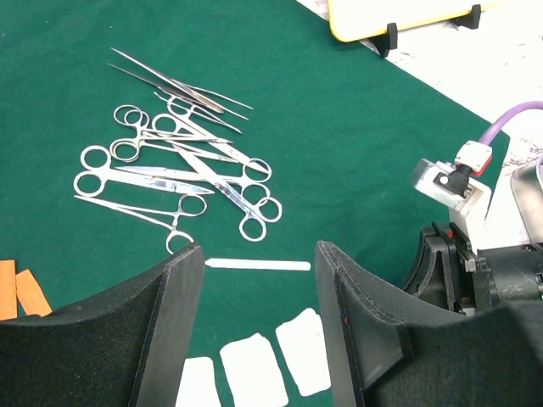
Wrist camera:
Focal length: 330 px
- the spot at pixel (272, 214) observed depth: 360 millimeters
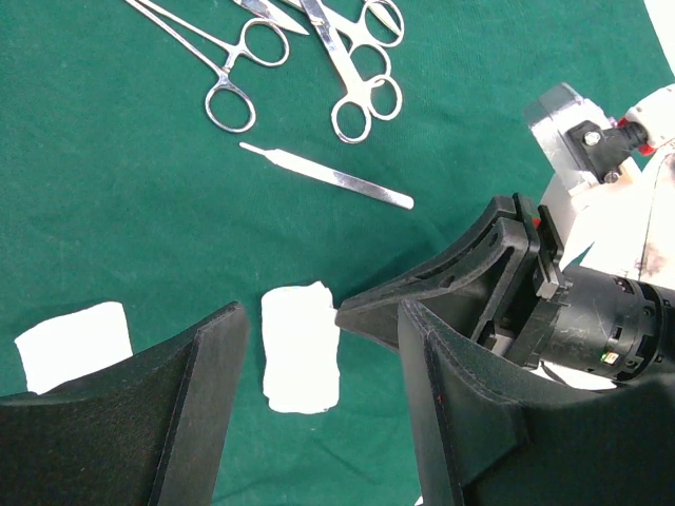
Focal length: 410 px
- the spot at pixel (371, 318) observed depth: 250 millimeters
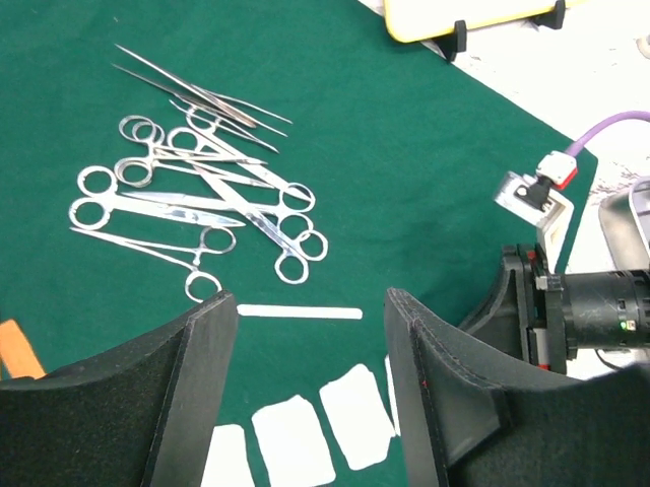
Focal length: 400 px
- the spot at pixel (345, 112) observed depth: 390 millimeters
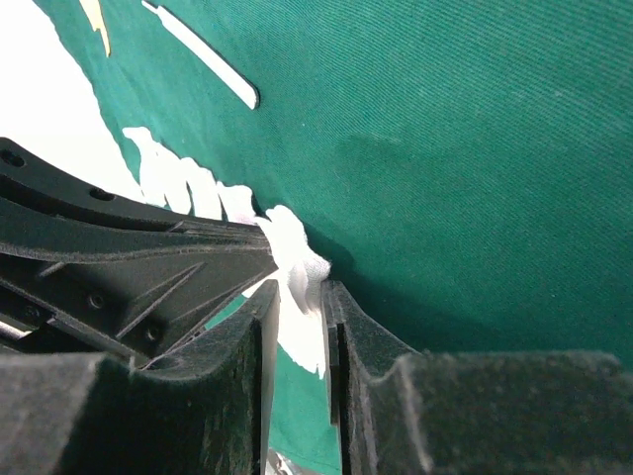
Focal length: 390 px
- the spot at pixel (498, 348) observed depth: 97 millimeters
